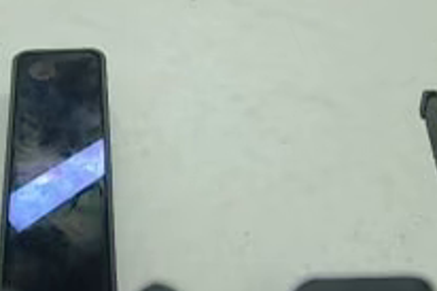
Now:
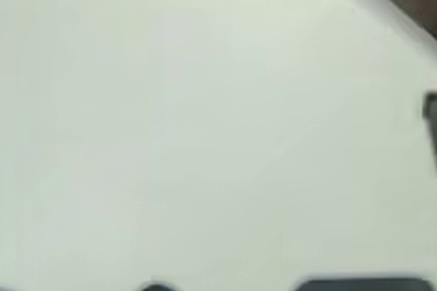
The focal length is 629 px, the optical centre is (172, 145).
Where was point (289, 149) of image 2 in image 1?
out of view
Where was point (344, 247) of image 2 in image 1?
out of view
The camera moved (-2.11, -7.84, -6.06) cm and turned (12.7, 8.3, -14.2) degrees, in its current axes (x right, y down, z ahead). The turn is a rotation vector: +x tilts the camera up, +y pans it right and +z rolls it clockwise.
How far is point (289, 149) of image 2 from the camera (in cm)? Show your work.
In image 1: out of view, so can't triangulate
Depth by eye ≈ 41.6 cm
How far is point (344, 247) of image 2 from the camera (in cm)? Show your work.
In image 1: out of view, so can't triangulate
Depth by eye ≈ 36.6 cm
